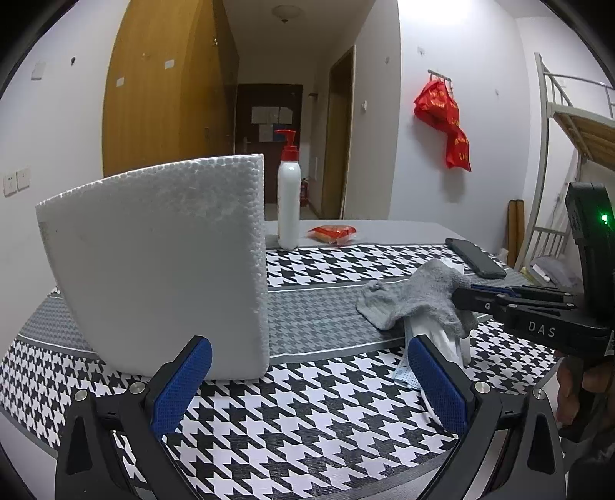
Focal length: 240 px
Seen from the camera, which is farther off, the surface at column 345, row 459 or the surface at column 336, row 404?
surface at column 336, row 404
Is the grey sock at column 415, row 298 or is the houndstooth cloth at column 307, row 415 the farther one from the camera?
grey sock
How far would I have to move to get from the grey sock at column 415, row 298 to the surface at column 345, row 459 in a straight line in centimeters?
15.3
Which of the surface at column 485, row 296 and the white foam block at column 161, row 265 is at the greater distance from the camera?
surface at column 485, row 296
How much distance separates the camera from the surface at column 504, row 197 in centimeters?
149.8
